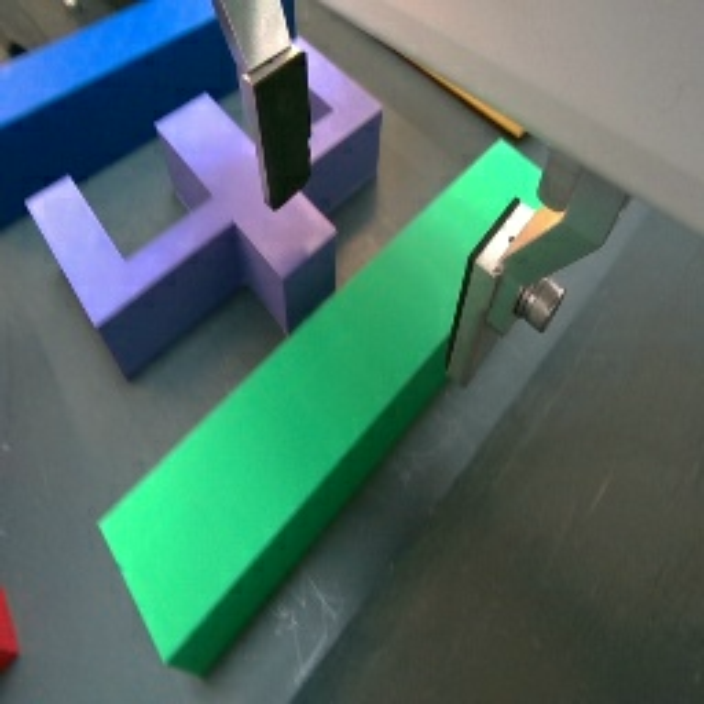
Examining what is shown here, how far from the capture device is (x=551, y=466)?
0.136 metres

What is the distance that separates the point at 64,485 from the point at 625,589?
18.5 cm

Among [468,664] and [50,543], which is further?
[50,543]

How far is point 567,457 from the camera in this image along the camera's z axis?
5.28 inches

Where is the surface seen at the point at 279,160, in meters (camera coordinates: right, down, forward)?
(-0.025, -0.055, 0.164)

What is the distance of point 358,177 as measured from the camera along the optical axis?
23.3cm

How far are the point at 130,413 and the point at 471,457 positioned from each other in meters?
0.141

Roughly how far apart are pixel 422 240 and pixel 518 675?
11.6 centimetres

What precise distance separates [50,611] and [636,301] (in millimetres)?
234

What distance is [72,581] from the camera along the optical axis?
15.0 cm

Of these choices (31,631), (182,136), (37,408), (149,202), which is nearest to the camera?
(31,631)

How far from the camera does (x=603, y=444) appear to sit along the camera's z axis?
0.130m

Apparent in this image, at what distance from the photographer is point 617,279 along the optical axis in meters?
0.190

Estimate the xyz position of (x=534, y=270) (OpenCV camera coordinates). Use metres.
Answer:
(0.046, -0.015, 0.103)

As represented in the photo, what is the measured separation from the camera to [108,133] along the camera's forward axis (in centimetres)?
23.2

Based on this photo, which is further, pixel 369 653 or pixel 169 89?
pixel 169 89

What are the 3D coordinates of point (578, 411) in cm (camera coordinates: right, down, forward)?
(8.1, 1.5, 14.6)

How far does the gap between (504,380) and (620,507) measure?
0.259 feet

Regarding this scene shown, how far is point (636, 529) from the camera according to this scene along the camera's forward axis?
10.6 centimetres

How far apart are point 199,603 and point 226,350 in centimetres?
9.3

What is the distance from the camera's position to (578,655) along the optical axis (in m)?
0.093

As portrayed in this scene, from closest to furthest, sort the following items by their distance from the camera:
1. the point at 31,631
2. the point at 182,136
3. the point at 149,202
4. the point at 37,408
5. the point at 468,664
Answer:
the point at 468,664, the point at 31,631, the point at 37,408, the point at 182,136, the point at 149,202

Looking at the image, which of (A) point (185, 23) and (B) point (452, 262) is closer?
(B) point (452, 262)
